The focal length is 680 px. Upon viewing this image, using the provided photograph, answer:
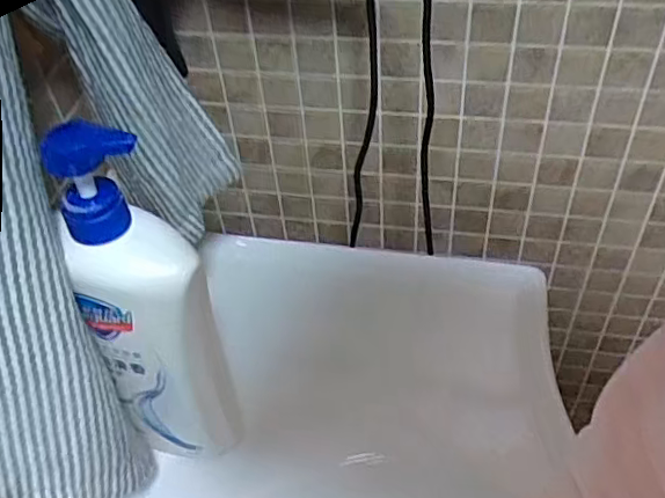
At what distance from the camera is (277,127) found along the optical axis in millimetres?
746

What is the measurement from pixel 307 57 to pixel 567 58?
0.25 metres

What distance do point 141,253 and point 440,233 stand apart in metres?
0.48

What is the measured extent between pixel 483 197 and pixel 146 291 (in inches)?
18.25

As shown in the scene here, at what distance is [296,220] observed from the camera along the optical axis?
0.85m

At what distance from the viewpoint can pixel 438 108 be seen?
0.67 metres

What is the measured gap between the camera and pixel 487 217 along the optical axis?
2.548ft

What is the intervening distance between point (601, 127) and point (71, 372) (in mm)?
528

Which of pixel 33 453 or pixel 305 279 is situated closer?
pixel 33 453

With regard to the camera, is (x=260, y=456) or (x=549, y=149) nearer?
(x=260, y=456)

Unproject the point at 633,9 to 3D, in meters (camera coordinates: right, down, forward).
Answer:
(0.257, -0.204, 0.580)

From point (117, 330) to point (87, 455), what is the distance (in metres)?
0.08

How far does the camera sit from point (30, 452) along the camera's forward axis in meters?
0.40

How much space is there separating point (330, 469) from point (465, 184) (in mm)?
352

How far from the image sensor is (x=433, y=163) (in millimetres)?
729

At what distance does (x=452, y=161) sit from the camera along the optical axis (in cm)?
72.5

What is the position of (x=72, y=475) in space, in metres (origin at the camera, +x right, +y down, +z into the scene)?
(-0.160, 0.139, 0.417)

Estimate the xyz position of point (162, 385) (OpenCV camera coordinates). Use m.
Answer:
(-0.114, 0.091, 0.456)

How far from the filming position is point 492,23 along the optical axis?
2.000 ft

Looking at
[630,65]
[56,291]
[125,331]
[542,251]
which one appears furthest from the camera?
[542,251]

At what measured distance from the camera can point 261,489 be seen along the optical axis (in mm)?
549

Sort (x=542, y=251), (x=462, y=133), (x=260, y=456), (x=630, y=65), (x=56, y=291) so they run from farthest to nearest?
(x=542, y=251) → (x=462, y=133) → (x=630, y=65) → (x=260, y=456) → (x=56, y=291)

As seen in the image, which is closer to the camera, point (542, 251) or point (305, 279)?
point (305, 279)
